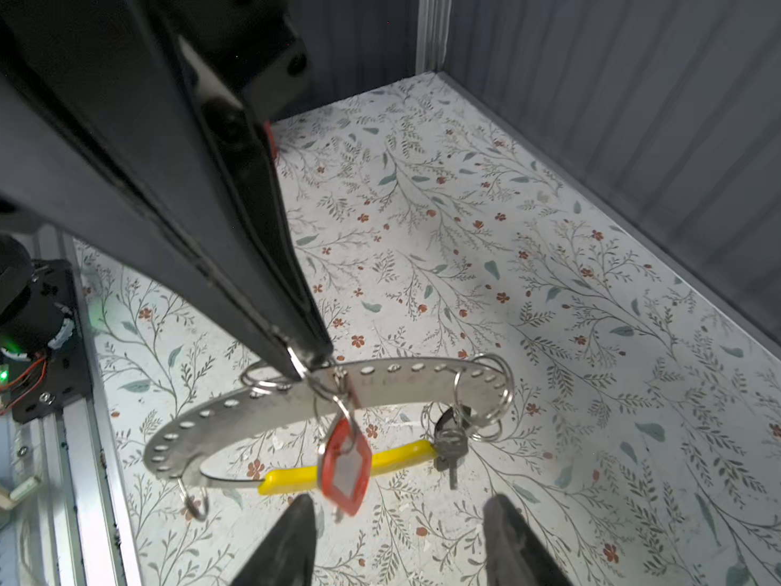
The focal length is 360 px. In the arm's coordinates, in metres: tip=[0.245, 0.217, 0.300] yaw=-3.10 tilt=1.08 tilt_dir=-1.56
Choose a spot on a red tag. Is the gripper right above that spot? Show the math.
Red tag: at (346, 469)
Where the gripper would land: (383, 560)
Error right in the image ≈ -0.015 m
Error up in the image ≈ 0.012 m
Image right, in the arm's axes = (cos(yaw), sin(yaw)) = (cos(-3.10), sin(-3.10)) = (-0.999, -0.042)
Image up, in the arm's axes = (-sin(yaw), cos(yaw)) = (0.042, -0.999)
Move = error right × image right + error up × image up = -0.015 × (-0.999, -0.042) + 0.012 × (0.042, -0.999) = (0.015, -0.011) m
New position = tip + move = (0.245, 0.217) + (0.015, -0.011) = (0.260, 0.206) m
Length of the move = √(0.015² + (-0.011)²) = 0.019 m
Lined up (within 0.02 m)? 0.019 < 0.02, so yes
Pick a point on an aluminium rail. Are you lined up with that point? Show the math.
Aluminium rail: at (71, 452)
Where the gripper would land: (383, 560)
Error right in the image ≈ -0.325 m
Error up in the image ≈ 0.091 m
Image right, in the arm's axes = (cos(yaw), sin(yaw)) = (cos(-3.10), sin(-3.10)) = (-0.999, -0.042)
Image up, in the arm's axes = (-sin(yaw), cos(yaw)) = (0.042, -0.999)
Move = error right × image right + error up × image up = -0.325 × (-0.999, -0.042) + 0.091 × (0.042, -0.999) = (0.328, -0.077) m
New position = tip + move = (0.245, 0.217) + (0.328, -0.077) = (0.573, 0.140) m
Length of the move = √(0.328² + (-0.077)²) = 0.337 m
Lined up (within 0.02 m)? 0.337 ≥ 0.02, so no
